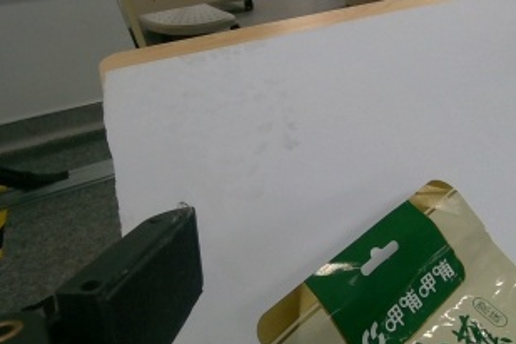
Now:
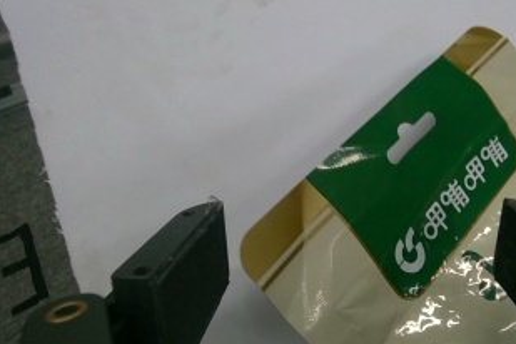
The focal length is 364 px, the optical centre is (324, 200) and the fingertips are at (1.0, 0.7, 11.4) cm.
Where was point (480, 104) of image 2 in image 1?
[433, 236]
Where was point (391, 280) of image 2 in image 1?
out of view
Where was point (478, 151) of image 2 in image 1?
[430, 269]
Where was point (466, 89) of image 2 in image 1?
[423, 225]
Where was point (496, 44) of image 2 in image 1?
[448, 193]
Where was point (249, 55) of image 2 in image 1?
[276, 185]
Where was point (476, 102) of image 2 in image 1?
[430, 234]
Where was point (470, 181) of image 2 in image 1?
[423, 290]
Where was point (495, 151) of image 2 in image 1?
[444, 269]
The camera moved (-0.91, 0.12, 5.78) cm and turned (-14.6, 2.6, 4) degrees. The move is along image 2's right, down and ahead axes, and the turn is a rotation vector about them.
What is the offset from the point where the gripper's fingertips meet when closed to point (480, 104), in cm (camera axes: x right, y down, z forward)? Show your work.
In image 1: (433, 236)
Lens distortion: small
With the camera's turn undone = (433, 236) rotated by (14.6, -2.6, -4) degrees = (415, 136)
Shift in x = 415 - 480 = -65 px
Pixels from centre = 415 - 324 = 91 px
Depth = (focal length * move right - pixels from centre * move ahead) / shift = (364 * (-0.91) - 91 * 5.78) / (-65) = (-331.24 - 525.98) / (-65) = -857.22 / (-65) = 13.2 cm
Right of the camera = (x - centre x) * depth / focal length = (480 - 324) * 13.2 / 364 = 5.7 cm
Down from the camera = (y - centre y) * depth / focal length = (104 - 200) * 13.2 / 364 = -3.5 cm
From the fingertips = (right, down, depth) - fingertips = (5.7, -3.5, 13.2) - (1.0, 0.7, 11.4) = (4.7, -4.2, 1.8) cm
If I closed now, would that point be between the fingertips? no
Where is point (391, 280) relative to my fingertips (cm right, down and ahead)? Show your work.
In image 1: out of view, so can't triangulate
Estimated depth ≈ 10.5 cm
Right of the camera = (x - centre x) * depth / focal length = (391 - 324) * 10.5 / 364 = 1.9 cm
Down from the camera = (y - centre y) * depth / focal length = (280 - 200) * 10.5 / 364 = 2.3 cm
From the fingertips = (right, down, depth) - fingertips = (1.9, 2.3, 10.5) - (1.0, 0.7, 11.4) = (0.9, 1.6, -0.9) cm
If I closed now, would that point be between the fingertips? maybe
